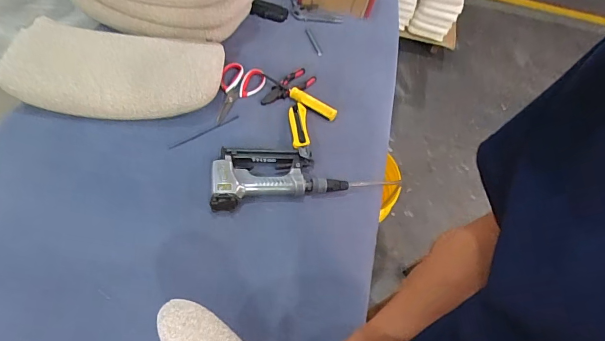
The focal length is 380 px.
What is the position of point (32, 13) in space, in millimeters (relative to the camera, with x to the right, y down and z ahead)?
(-1037, -602, 1410)

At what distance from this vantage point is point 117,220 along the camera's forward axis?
0.62 metres

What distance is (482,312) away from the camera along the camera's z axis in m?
0.30

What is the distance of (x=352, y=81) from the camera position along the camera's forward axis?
96.2 centimetres

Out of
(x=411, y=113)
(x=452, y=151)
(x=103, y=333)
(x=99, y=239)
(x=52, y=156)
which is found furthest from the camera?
(x=411, y=113)

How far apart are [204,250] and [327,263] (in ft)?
0.69

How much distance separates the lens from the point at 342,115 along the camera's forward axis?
0.91 meters

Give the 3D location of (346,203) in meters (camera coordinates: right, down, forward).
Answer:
(0.080, 0.062, 0.731)

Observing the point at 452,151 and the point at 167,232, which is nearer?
the point at 167,232

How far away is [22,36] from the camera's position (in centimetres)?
79.3

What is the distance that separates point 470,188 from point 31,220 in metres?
1.70

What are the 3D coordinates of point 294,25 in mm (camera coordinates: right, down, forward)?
(-24, -392, 1053)

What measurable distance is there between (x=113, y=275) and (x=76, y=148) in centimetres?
27.7

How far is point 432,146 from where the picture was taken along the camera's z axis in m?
1.82

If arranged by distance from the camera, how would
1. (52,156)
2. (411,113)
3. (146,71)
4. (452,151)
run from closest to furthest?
(52,156) → (146,71) → (452,151) → (411,113)

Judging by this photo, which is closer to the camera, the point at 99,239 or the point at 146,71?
the point at 99,239

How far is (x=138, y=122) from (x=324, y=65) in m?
0.47

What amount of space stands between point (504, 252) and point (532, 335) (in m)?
0.06

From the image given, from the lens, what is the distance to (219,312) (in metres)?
0.58

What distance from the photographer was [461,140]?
6.367 ft

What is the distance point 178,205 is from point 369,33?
69.3 cm

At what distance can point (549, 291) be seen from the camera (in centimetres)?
23.4
